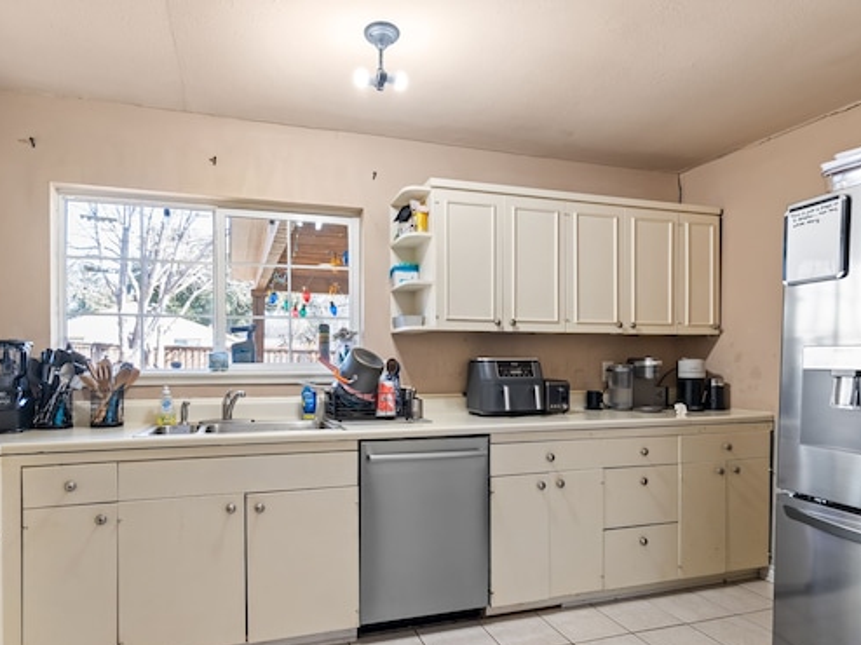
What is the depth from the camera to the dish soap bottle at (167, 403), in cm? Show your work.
Edge pixels: (166, 385), (166, 427)
True size across the line of sight ~ 19.3 cm
Size in the image = 427 - 385 = 42 px
Focal length ~ 540 px
Depth = focal length * true size / size in the image = 540 * 19.3 / 42 = 248.1 cm
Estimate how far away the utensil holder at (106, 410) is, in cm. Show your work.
Edge pixels: (122, 386), (121, 425)
True size across the line of sight ~ 17.2 cm
Size in the image = sqrt((122 - 121)**2 + (425 - 386)**2) = 39 px
Depth = focal length * true size / size in the image = 540 * 17.2 / 39 = 238.2 cm
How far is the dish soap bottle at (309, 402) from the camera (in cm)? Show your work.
Edge pixels: (309, 384), (309, 420)
True size across the line of sight ~ 18.1 cm
Size in the image = 420 - 384 = 36 px
Depth = focal length * true size / size in the image = 540 * 18.1 / 36 = 271.5 cm
